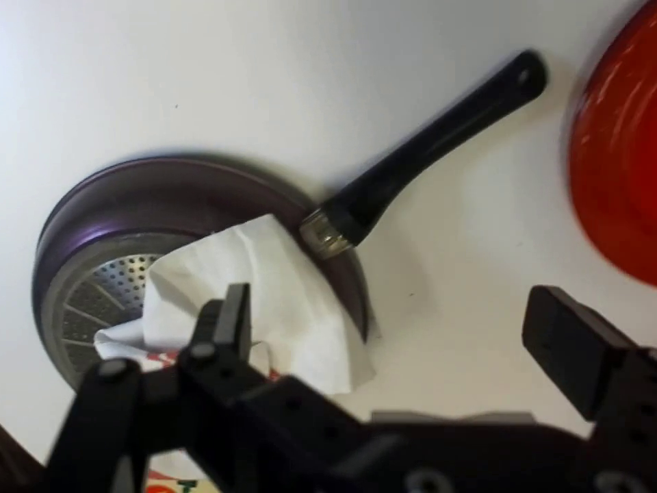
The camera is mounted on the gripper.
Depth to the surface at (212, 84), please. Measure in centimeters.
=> 37
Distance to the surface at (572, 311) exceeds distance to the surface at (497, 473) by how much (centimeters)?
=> 6
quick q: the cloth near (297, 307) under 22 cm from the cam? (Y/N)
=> N.
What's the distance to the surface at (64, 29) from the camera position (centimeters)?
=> 36
